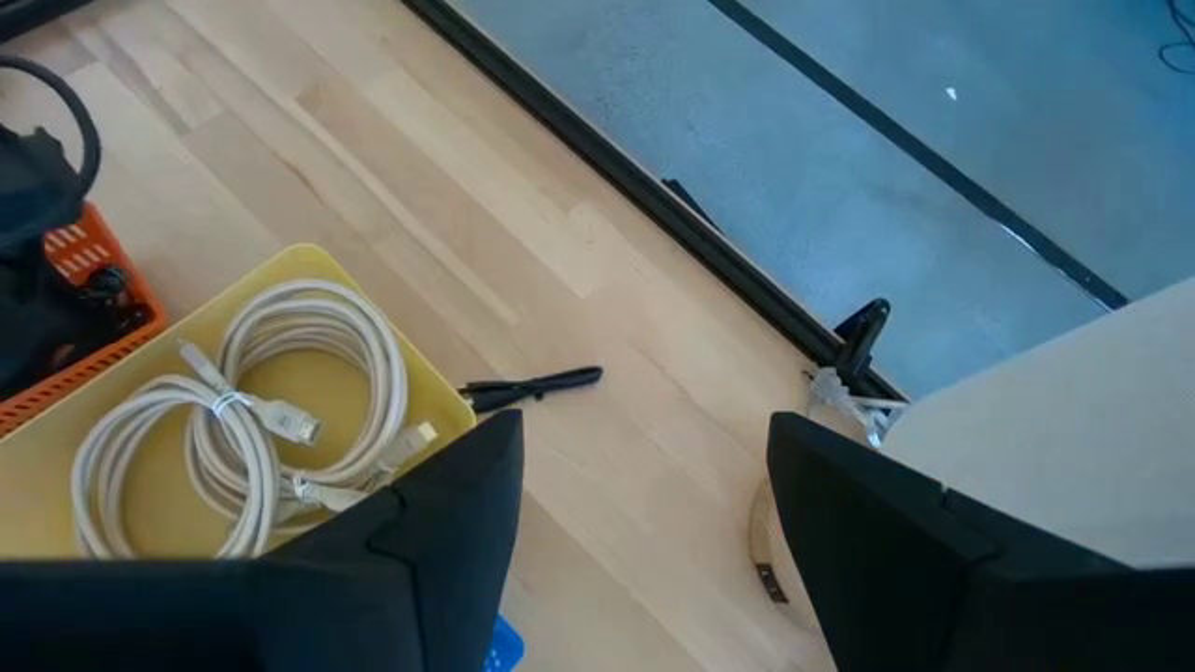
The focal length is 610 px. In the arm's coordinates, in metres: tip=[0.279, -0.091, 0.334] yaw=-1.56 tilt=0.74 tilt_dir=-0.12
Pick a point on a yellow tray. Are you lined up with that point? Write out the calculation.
Yellow tray: pixel (176, 529)
Spot straight below the gripper: (550, 534)
Gap right in the image ≈ -0.250 m
Gap up in the image ≈ 0.000 m
Image right, in the arm's axes = (cos(yaw), sin(yaw)) = (cos(-1.56), sin(-1.56)) = (0.011, -1.000)
Image up, in the arm's axes = (-sin(yaw), cos(yaw)) = (1.000, 0.011)
Move = gap right · image right + gap up · image up = -0.250 · (0.011, -1.000) + 0.000 · (1.000, 0.011) = (-0.003, 0.250) m
Target = tip + move = (0.279, -0.091) + (-0.003, 0.250) = (0.276, 0.159) m
Length of the move = √((-0.003)² + 0.250²) = 0.250 m
Lined up (within 0.02 m)? 0.250 ≥ 0.02, so no
